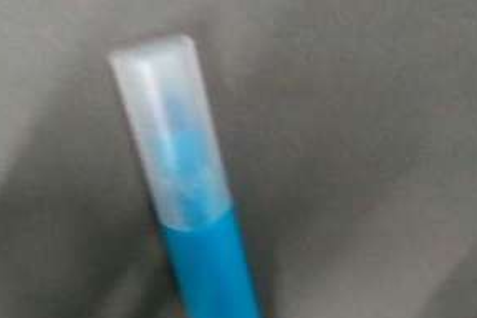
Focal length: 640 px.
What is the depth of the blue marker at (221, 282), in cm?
14.2
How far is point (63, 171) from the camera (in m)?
0.131
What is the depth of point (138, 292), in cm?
14.8
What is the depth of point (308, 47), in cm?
13.1
